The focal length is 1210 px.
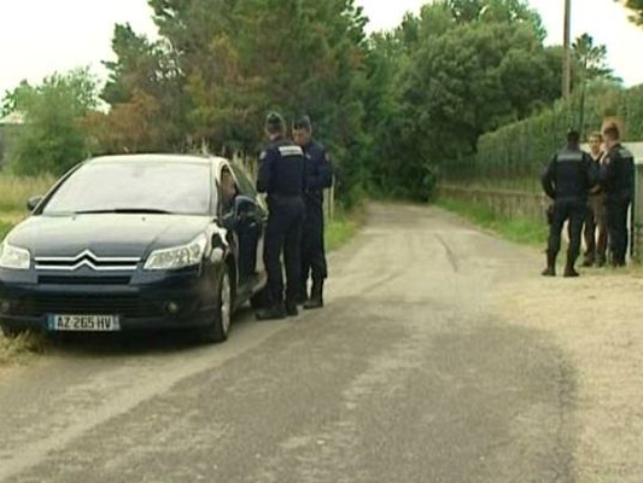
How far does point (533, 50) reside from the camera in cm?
6031

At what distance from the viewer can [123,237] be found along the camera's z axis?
910 cm

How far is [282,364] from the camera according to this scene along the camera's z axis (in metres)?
8.67

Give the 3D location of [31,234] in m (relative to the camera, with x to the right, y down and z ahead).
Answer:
(-2.23, -0.05, 9.31)

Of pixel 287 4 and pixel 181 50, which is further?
pixel 181 50

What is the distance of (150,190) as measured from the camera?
10.3 metres

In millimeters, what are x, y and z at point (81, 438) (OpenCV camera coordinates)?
(-1267, 1041, 6392)

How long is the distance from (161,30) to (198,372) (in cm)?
4637

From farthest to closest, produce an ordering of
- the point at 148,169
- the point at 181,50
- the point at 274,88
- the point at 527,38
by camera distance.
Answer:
1. the point at 527,38
2. the point at 181,50
3. the point at 274,88
4. the point at 148,169

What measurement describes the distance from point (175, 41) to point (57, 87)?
1521cm

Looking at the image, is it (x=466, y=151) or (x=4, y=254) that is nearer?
(x=4, y=254)

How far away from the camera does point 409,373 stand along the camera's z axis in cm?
829

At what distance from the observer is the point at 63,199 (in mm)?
10318

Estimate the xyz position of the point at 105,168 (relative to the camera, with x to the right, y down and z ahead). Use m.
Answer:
(-1.93, -0.65, 10.81)

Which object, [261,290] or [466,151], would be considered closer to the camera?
[261,290]

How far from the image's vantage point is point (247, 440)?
6.37m

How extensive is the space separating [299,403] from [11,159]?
57.4 metres

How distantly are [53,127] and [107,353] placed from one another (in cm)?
5235

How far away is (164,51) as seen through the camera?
50228 mm

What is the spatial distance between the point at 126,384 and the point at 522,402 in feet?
8.43

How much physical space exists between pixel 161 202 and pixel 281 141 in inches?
62.9

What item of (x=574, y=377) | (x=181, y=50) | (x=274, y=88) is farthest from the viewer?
(x=181, y=50)

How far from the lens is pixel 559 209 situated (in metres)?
14.9
